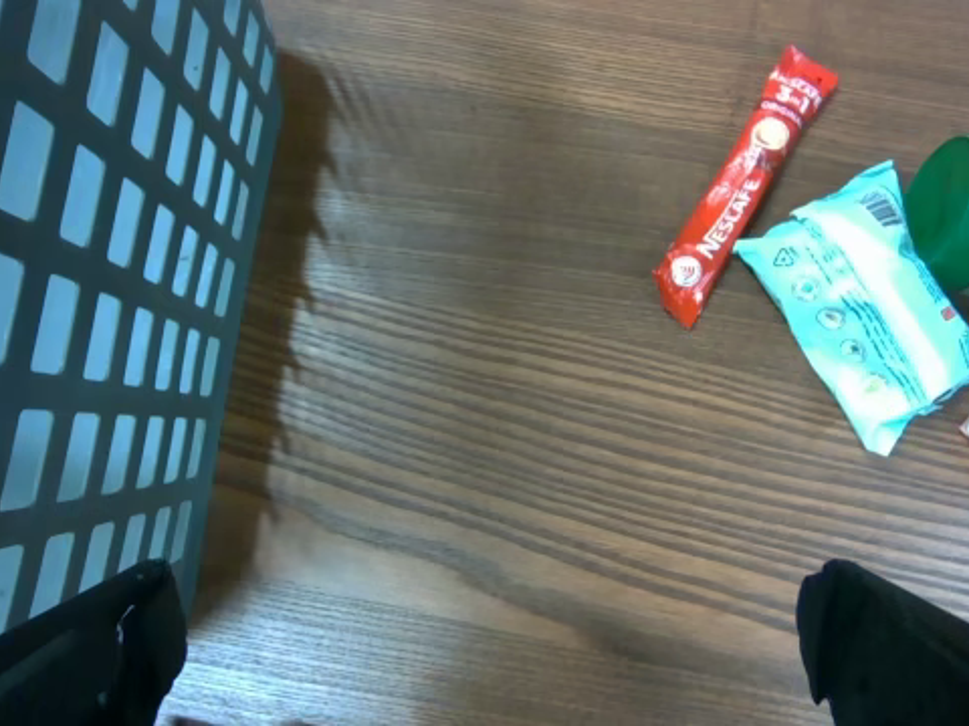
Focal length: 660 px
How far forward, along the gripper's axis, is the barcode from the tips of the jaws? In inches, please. 9.2 inches
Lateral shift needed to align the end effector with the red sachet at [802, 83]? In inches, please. right 6.1 inches
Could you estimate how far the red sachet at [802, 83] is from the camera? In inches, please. 13.1 inches
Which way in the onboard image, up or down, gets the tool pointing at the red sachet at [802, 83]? up
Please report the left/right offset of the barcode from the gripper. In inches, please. right 6.9 inches
